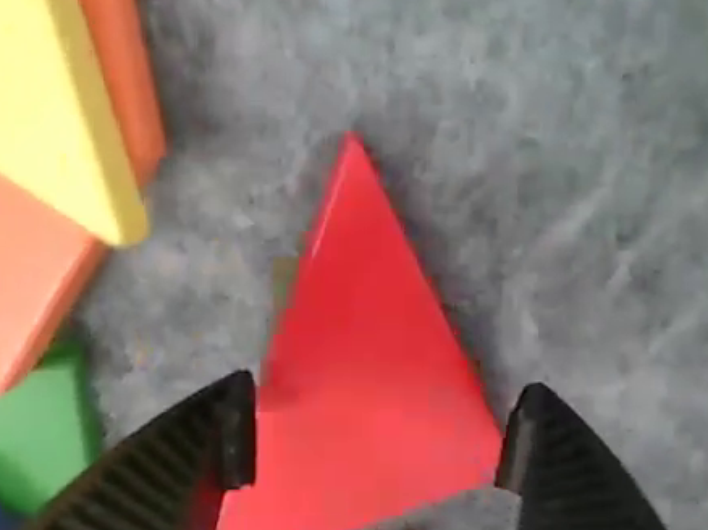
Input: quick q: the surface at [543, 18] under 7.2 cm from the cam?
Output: no
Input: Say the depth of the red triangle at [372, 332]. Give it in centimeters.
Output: The depth is 12.2 cm.
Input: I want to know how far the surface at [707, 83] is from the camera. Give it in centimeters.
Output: That's 11.4 cm.
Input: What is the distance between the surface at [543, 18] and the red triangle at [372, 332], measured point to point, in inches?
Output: The distance is about 2.1 in.
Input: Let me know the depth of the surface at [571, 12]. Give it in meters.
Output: Roughly 0.109 m from the viewpoint.
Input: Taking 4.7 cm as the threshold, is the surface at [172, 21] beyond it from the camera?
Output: yes
